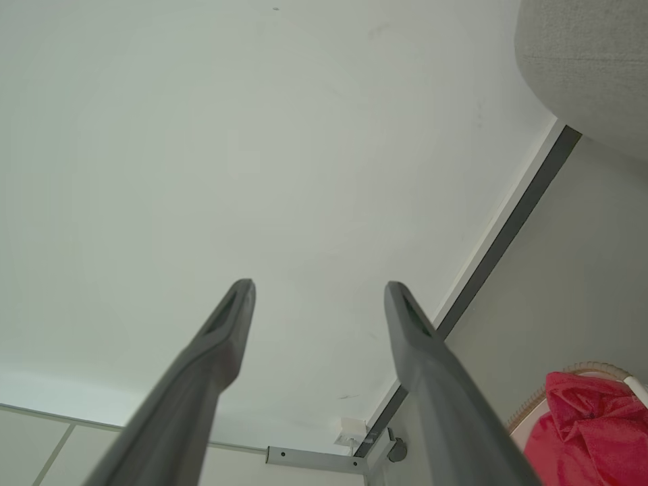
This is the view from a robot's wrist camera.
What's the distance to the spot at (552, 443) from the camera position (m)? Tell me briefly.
Close to 0.387 m.
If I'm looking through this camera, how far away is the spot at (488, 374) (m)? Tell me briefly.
0.694 m.
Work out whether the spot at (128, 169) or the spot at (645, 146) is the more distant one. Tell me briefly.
Probably the spot at (128, 169).
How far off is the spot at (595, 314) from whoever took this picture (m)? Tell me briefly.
Estimated at 0.508 m.
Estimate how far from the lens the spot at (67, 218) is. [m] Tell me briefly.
Estimated at 0.672 m.
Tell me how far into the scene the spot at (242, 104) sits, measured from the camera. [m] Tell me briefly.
Roughly 0.586 m.
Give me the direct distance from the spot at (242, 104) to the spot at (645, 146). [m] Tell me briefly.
approx 0.540 m
